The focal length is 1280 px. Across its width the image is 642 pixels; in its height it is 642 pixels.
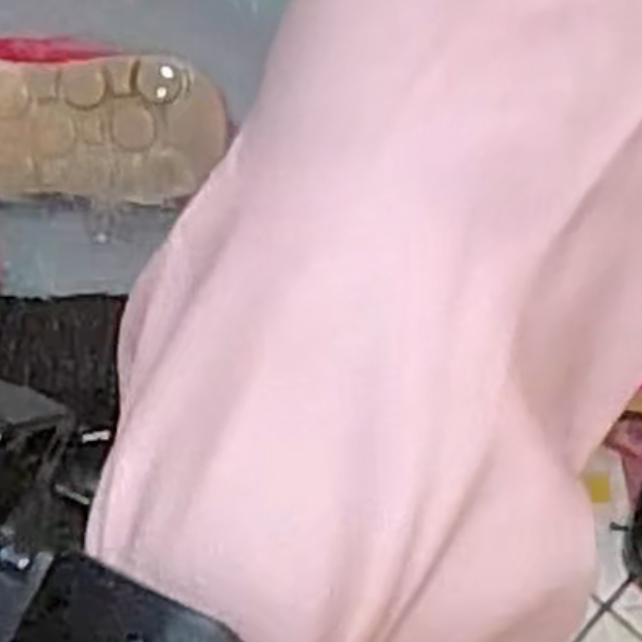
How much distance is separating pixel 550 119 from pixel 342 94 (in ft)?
0.089

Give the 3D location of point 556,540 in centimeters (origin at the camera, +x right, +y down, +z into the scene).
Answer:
(3.1, 2.8, 16.3)

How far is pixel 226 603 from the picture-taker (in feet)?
0.499

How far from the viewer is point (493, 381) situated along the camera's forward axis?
15.9 cm

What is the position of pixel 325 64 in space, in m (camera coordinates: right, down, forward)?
(0.001, -0.034, 0.172)

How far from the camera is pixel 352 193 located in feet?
0.542

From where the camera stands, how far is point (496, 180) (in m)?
0.164

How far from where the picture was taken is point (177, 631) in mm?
151

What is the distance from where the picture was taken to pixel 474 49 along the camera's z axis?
164mm

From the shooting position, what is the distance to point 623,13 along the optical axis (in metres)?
0.169

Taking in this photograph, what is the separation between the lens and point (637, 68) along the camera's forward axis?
0.170m

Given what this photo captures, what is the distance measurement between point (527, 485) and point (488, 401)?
0.012 meters

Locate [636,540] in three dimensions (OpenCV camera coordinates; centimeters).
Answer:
(17.7, 12.3, 70.6)

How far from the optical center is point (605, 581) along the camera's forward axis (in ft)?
2.370
